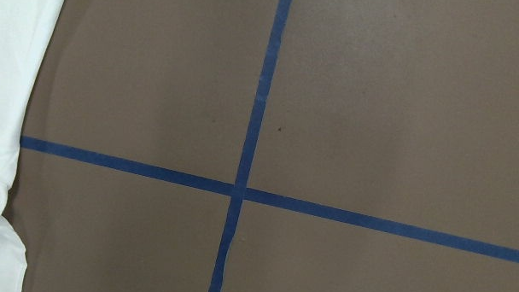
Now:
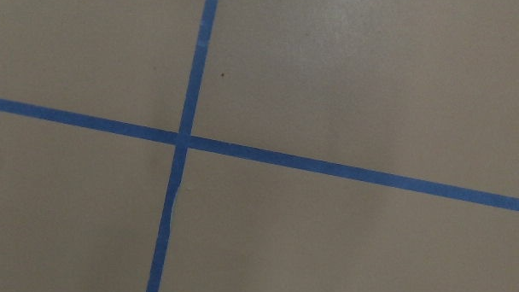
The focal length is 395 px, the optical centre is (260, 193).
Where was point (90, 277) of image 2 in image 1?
out of view
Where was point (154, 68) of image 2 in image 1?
[213, 121]
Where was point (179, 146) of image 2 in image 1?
[235, 197]
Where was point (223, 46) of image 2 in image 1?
[281, 101]
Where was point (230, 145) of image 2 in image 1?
[284, 198]
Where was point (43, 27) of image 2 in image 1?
[108, 78]
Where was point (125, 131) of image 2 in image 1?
[183, 180]
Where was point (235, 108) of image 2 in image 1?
[290, 161]
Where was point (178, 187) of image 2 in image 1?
[233, 237]
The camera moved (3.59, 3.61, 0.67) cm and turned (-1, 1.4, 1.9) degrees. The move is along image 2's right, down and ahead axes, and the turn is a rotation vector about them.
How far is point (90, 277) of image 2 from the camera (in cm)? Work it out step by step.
Match in image 1: out of view, so can't triangulate
Depth ≈ 31.7 cm
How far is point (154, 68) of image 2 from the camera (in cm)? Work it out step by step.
Match in image 1: (213, 121)
Lens distortion: small
Corrected for the turn = (213, 121) rotated by (1, -1.4, -1.9) degrees = (201, 115)
Parallax in x = 201 − 154 = 47 px
Pixels from centre = 201 − 260 = -59 px
Depth = (focal length × move right − pixels from centre × move ahead) ÷ parallax = (395 × 3.59 − (-59) × 0.67) ÷ 47 = (1418.05 − (-39.53)) ÷ 47 = 1457.58 ÷ 47 = 31.0 cm
